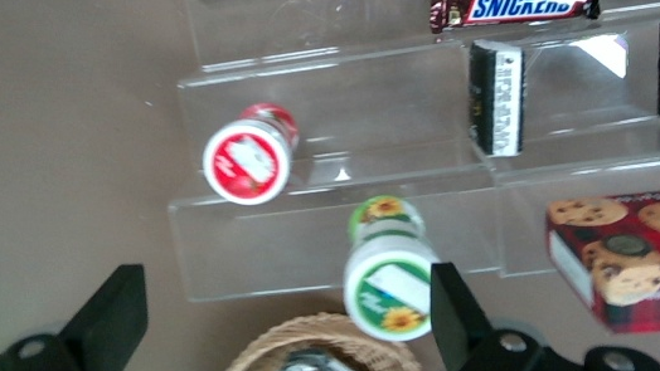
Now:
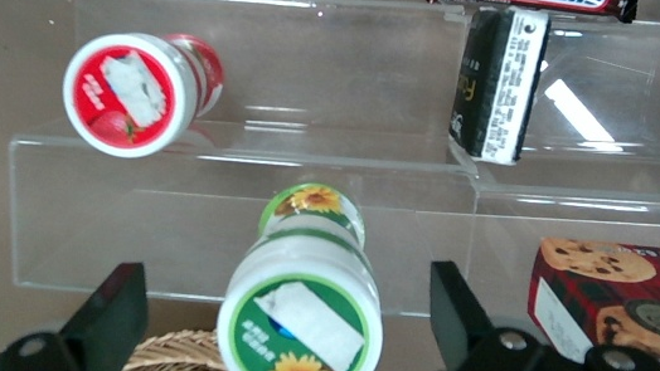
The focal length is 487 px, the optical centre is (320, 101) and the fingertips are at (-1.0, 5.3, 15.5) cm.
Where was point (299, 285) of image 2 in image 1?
[390, 266]
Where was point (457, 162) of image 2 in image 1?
[479, 160]
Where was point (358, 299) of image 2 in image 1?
[427, 268]
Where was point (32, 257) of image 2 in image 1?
[197, 281]
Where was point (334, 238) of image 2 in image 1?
[404, 232]
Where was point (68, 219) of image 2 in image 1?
[219, 251]
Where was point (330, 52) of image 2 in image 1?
[369, 93]
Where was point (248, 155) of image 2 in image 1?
[329, 184]
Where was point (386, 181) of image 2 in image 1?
[430, 184]
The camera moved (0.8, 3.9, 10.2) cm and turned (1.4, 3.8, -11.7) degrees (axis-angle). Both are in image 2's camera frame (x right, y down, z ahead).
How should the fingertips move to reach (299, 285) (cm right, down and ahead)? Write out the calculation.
In image 1: (390, 266)
Lens distortion: small
Without the rotation = (390, 266) rotated by (-1.4, -3.8, 11.7) degrees = (322, 286)
Disparity in x = 322 - 299 = 23 px
Pixels from centre = 322 - 320 = 2 px
Depth = (focal length · move right - pixels from centre · move ahead) / disparity = (487 · 0.8 - 2 · 10.2) / 23 = (389.6 - 20.4) / 23 = 369.2 / 23 = 16.1 cm
Right of the camera = (x - centre x) · depth / focal length = (299 - 320) · 16.1 / 487 = -0.7 cm
Down from the camera = (y - centre y) · depth / focal length = (285 - 101) · 16.1 / 487 = 6.1 cm
From the fingertips = (right, down, depth) - fingertips = (-0.7, 6.1, 16.1) - (-1.0, 5.3, 15.5) = (0.3, 0.8, 0.6) cm
Is that point where the fingertips would close? maybe
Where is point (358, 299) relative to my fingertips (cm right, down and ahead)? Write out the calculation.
In image 1: (427, 268)
Lens distortion: small
Without the rotation = (427, 268) rotated by (-1.4, -3.8, 11.7) degrees = (358, 295)
Disparity in y = 295 - 299 = -4 px, too small to triangulate
Estimated depth ≈ 15.5 cm
Right of the camera = (x - centre x) · depth / focal length = (358 - 320) · 15.5 / 487 = 1.2 cm
Down from the camera = (y - centre y) · depth / focal length = (299 - 101) · 15.5 / 487 = 6.3 cm
From the fingertips = (right, down, depth) - fingertips = (1.2, 6.3, 15.5) - (-1.0, 5.3, 15.5) = (2.2, 1.0, 0.0) cm
Is that point where the fingertips would close? maybe
